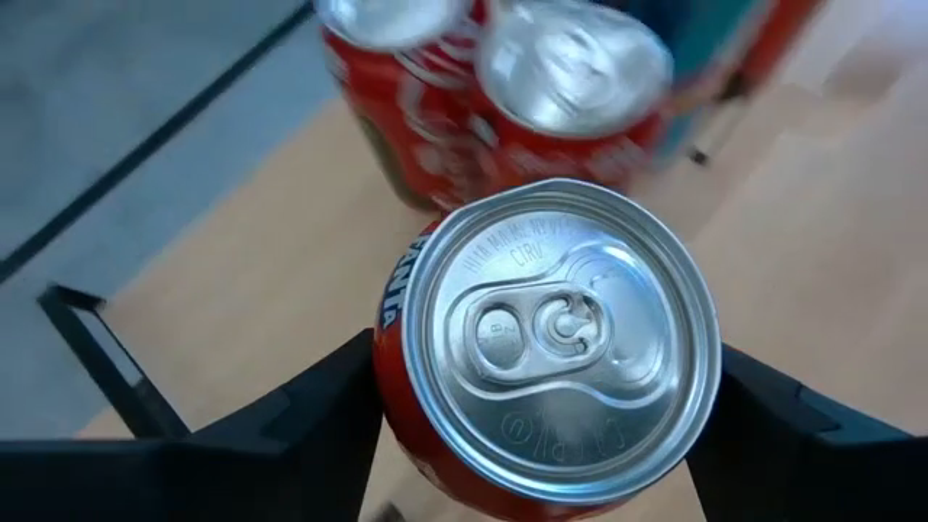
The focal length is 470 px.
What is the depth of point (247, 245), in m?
0.28
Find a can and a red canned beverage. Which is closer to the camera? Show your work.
Can: at (548, 342), depth ~ 7.8 cm
Red canned beverage: at (574, 64), depth ~ 14.1 cm
Compare the depths: 7.8 < 14.1
Answer: can
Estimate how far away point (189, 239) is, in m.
0.28
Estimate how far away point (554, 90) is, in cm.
14.0
